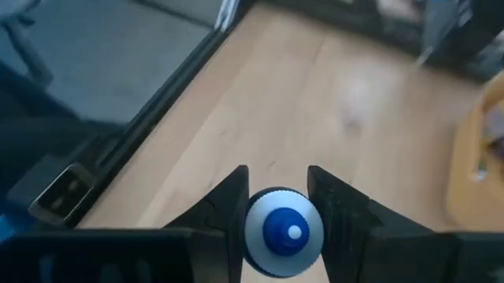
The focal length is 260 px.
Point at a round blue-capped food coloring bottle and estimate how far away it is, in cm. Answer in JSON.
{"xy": [284, 227], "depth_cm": 7.7}
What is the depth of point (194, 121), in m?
0.304
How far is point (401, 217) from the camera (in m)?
0.065
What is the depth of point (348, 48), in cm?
40.8
